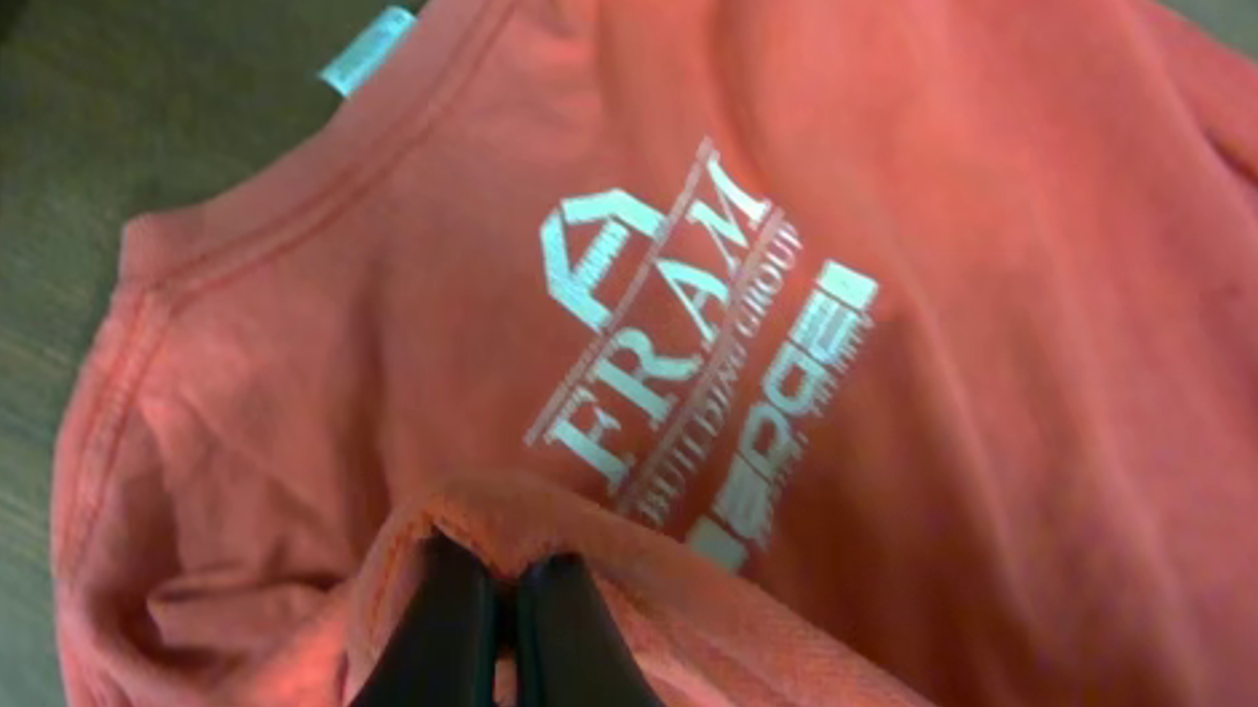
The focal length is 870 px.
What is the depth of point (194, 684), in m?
0.191
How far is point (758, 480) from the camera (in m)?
0.226
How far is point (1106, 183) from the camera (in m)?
0.257
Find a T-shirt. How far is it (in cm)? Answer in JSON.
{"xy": [801, 234], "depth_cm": 24.3}
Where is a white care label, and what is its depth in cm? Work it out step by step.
Position in the image: (368, 49)
Edges: (333, 86), (408, 14)
Size in pixels = √((408 − 333)² + (86 − 14)²) = 104 px
Actual size ≈ 3.2 cm
Depth = focal length × actual size / size in pixels = 870 × 3.2 / 104 = 26.8 cm
